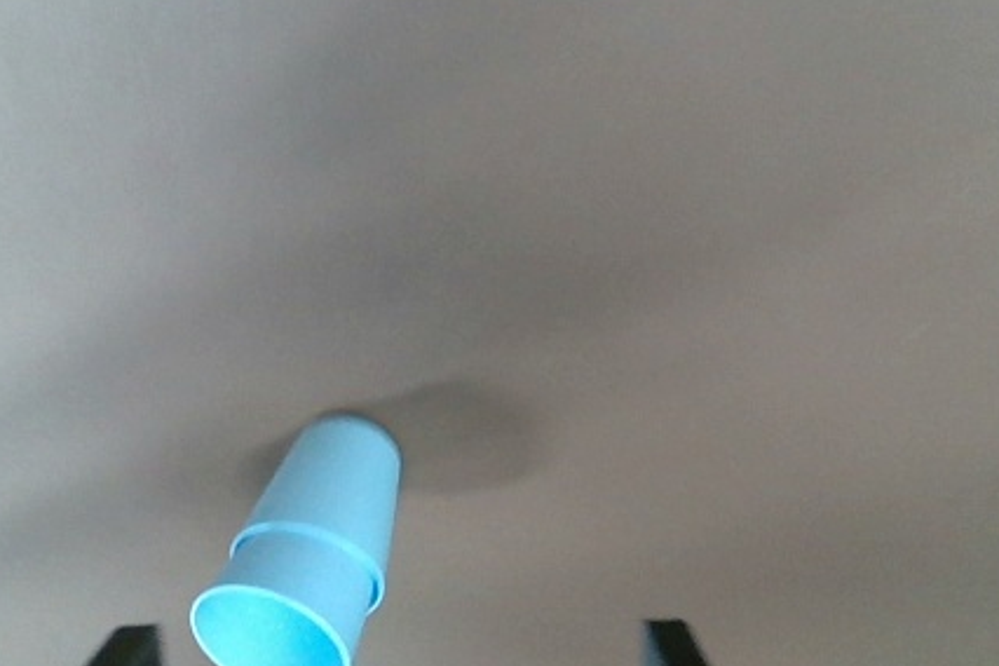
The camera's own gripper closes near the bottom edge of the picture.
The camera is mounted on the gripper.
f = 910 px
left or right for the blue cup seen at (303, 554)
Left
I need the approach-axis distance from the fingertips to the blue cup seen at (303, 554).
8.9 in
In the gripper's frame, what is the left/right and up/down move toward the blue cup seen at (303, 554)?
Left: 2.3 in, down: 2.9 in
